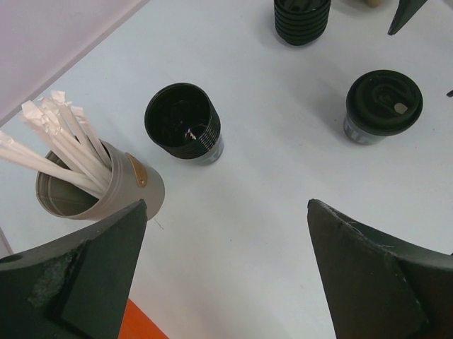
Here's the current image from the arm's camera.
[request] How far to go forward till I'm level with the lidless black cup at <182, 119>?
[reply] 9.5 in.
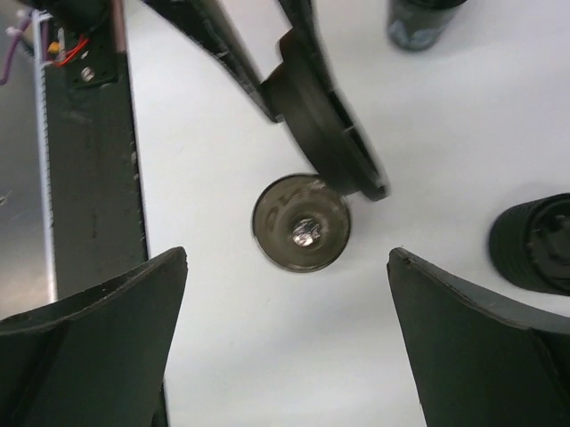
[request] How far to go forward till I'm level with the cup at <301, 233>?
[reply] 3.9 in.
